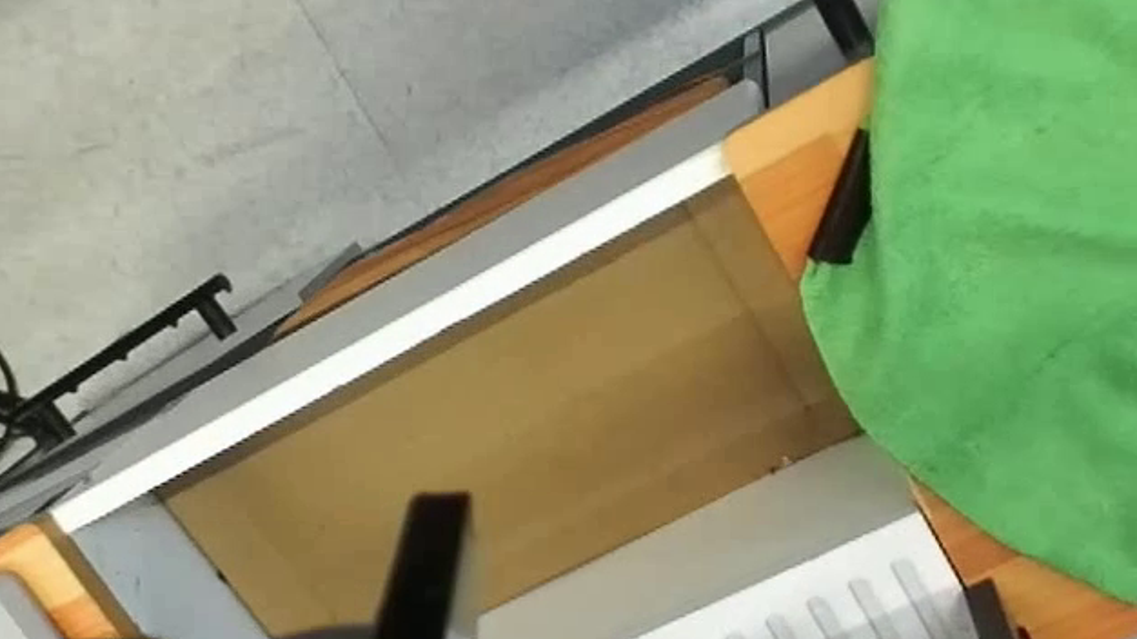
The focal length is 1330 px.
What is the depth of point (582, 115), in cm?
110.0
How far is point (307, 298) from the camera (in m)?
0.994
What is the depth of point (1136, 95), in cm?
45.3
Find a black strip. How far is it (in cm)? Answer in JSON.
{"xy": [845, 215], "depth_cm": 48.2}
